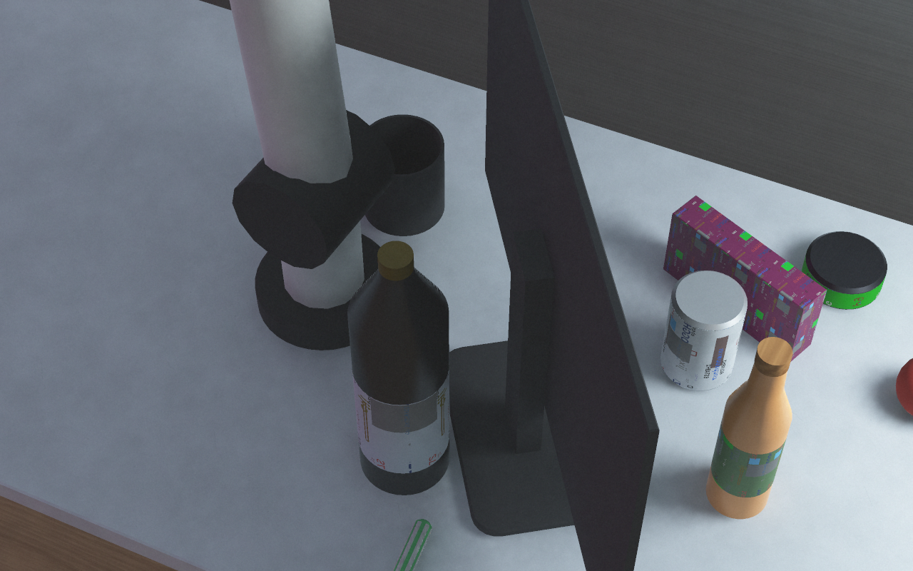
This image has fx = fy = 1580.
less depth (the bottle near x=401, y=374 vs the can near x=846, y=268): the bottle
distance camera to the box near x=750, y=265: 1.6 m
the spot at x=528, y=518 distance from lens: 1.5 m
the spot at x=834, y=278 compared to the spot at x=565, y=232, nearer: the spot at x=565, y=232
